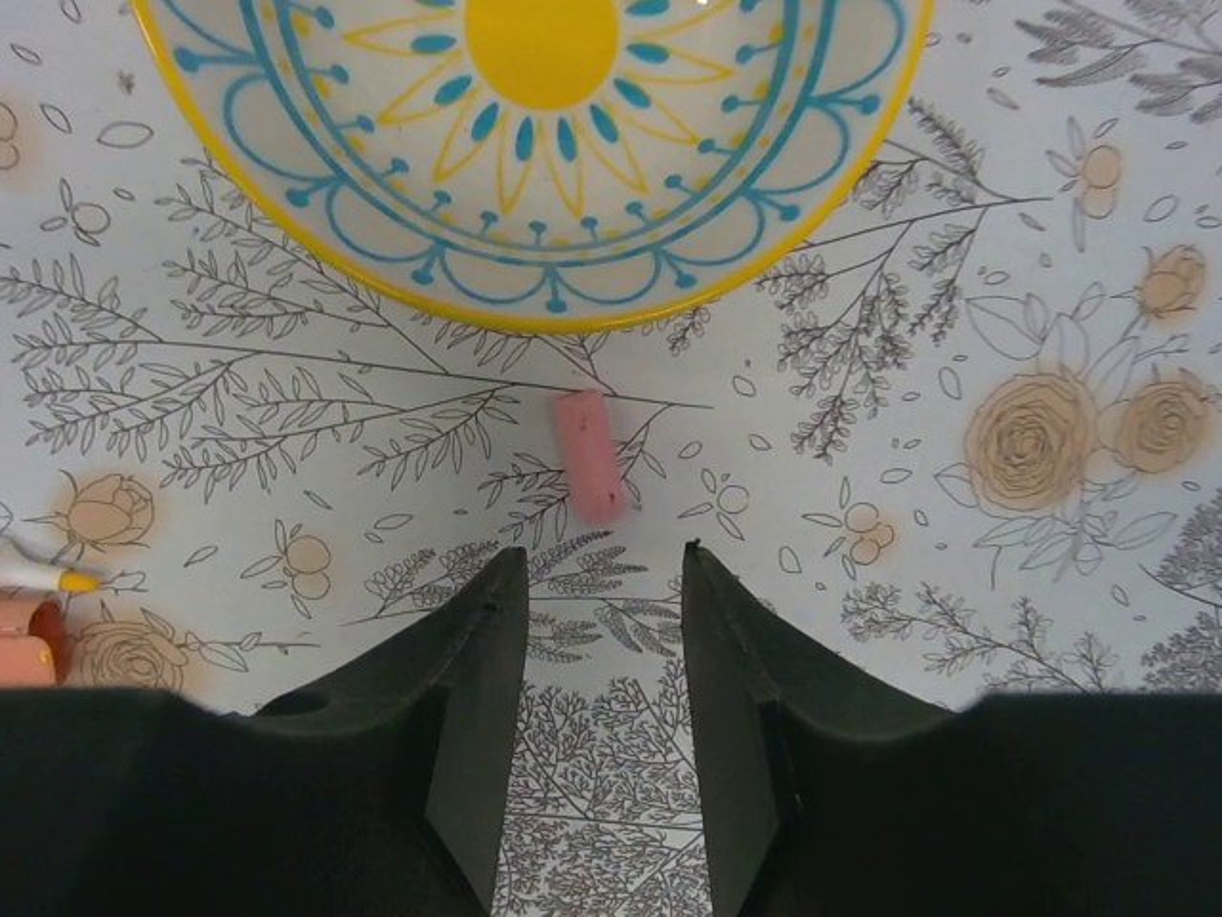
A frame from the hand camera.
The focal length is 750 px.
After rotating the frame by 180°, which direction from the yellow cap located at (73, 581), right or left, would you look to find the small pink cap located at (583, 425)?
left

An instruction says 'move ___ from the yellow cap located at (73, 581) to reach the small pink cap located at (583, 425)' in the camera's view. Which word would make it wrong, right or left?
left

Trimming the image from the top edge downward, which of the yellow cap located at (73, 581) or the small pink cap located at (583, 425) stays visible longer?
the yellow cap

